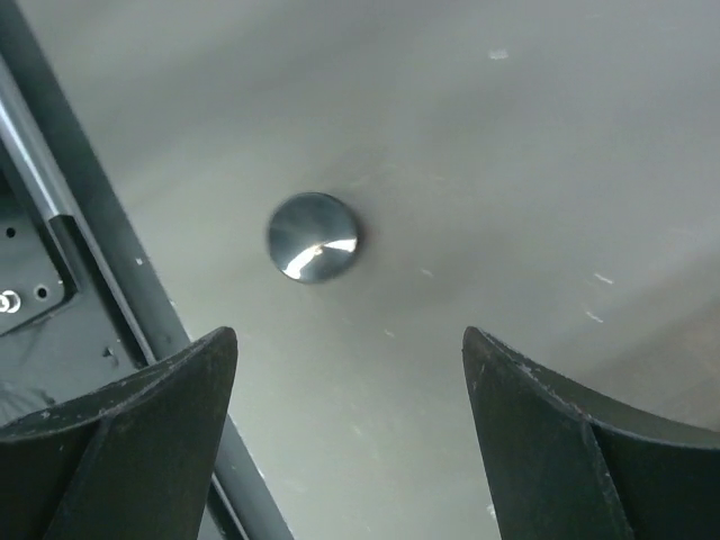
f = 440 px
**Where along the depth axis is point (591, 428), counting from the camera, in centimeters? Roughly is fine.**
7 cm

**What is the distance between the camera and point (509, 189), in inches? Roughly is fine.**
9 in

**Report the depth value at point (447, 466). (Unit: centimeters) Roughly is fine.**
25 cm

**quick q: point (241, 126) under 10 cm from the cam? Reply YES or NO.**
NO

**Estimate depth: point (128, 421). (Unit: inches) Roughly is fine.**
3 in

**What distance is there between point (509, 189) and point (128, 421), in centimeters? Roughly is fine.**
21 cm

